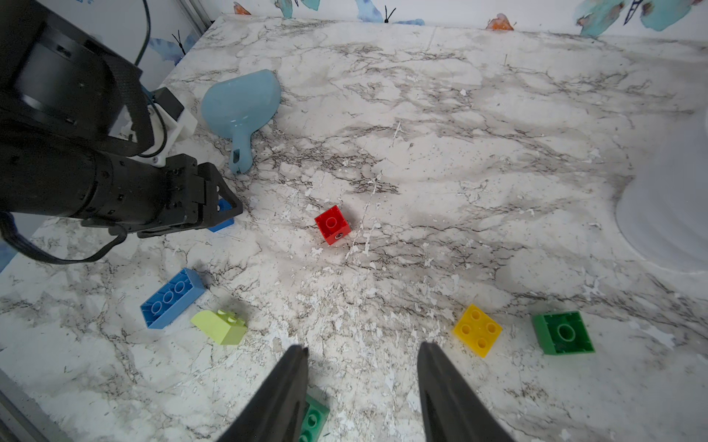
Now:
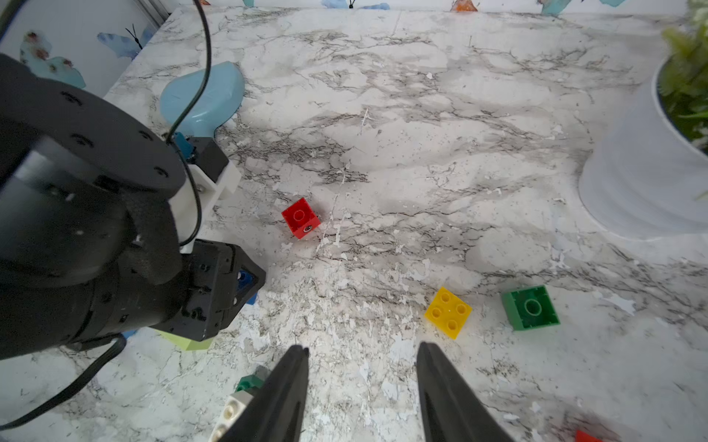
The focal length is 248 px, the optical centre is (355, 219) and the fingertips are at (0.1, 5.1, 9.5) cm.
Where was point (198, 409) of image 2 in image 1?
[227, 402]
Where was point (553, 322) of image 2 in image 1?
[587, 349]
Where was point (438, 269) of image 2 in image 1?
[467, 285]
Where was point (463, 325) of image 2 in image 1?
[492, 344]
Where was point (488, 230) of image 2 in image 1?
[520, 250]
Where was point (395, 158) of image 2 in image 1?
[426, 172]
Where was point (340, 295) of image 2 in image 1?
[368, 303]
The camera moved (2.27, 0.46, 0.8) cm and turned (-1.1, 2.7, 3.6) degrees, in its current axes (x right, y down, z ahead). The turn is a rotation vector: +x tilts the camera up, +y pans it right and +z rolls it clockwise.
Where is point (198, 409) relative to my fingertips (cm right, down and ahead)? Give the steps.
In image 1: (227, 402)
Lens distortion: small
Without the rotation = (227, 402) rotated by (1.1, -2.7, -3.6) degrees = (226, 407)
Parallax in x = 226 - 198 = 28 px
Pixels from centre = 226 - 355 = -129 px
Depth = (focal length * move right - pixels from centre * move ahead) / parallax = (248 * 2.27 - (-129) * 0.8) / 28 = (562.96 - (-103.2)) / 28 = 666.16 / 28 = 23.8 cm
Right of the camera ≈ -15.2 cm
Down from the camera ≈ 17.1 cm
From the fingertips = (right, down, depth) - fingertips = (-15.2, 17.1, 23.8) - (0.1, 5.1, 9.5) = (-15.3, 12.0, 14.3) cm
Would the fingertips close on that exact spot? no
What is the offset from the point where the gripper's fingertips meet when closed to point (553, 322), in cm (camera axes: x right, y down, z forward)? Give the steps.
In image 1: (587, 349)
Lens distortion: small
Without the rotation = (587, 349) rotated by (1.1, -2.7, -3.6) degrees = (571, 324)
Parallax in x = 571 - 553 = 18 px
Pixels from centre = 571 - 355 = 216 px
Depth = (focal length * move right - pixels from centre * move ahead) / parallax = (248 * 2.27 - 216 * 0.8) / 18 = (562.96 - 172.8) / 18 = 390.16 / 18 = 21.7 cm
Right of the camera ≈ 17.3 cm
Down from the camera ≈ 8.4 cm
From the fingertips = (right, down, depth) - fingertips = (17.3, 8.4, 21.7) - (0.1, 5.1, 9.5) = (17.2, 3.3, 12.2) cm
Would the fingertips close on that exact spot? no
